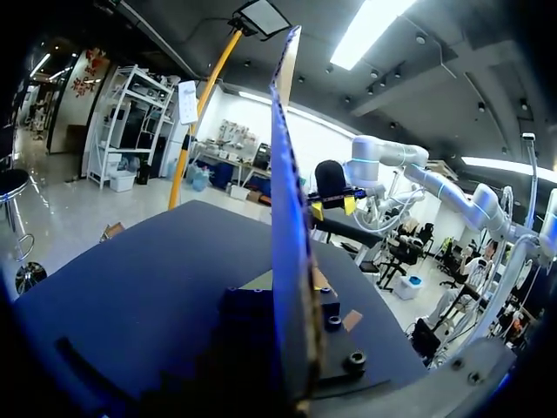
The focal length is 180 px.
The distance from the camera to point (352, 115) is 13.6 ft.
Between point (171, 229) and point (232, 136), the more distant from the lens is point (232, 136).
The distance from the camera to point (182, 60) is 9.1 ft.
A straight line from point (171, 229) to point (323, 88) would be 15.7 ft long.
The depth of point (362, 234) is 4.5 ft.
Point (323, 88) lies at roughly 12.8 ft from the camera.
The camera's distance to point (157, 151) comes out to 9.9 ft.
The vector from point (182, 60) to point (157, 151) has a length of 7.4 ft.
